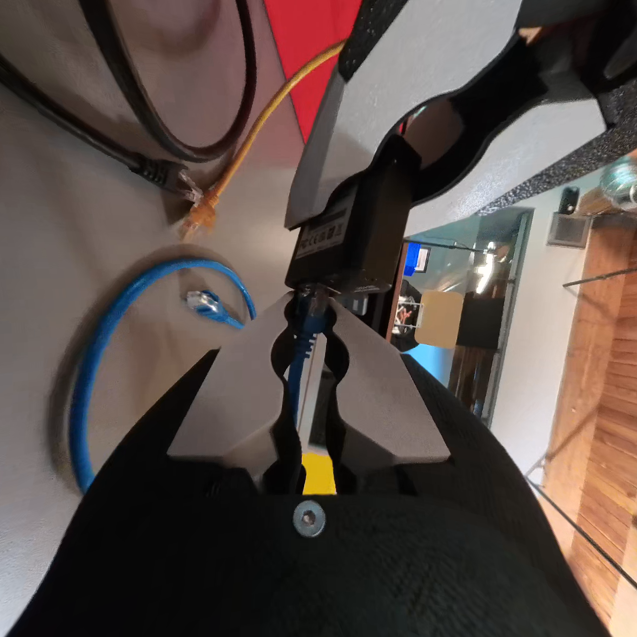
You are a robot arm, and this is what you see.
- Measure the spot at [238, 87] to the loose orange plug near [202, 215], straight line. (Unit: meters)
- 0.10 meters
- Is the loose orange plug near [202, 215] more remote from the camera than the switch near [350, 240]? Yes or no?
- yes
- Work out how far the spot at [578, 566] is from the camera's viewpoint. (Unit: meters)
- 3.22 meters
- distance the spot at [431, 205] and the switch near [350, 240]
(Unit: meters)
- 0.04 meters
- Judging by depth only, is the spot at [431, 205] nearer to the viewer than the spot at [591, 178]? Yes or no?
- yes
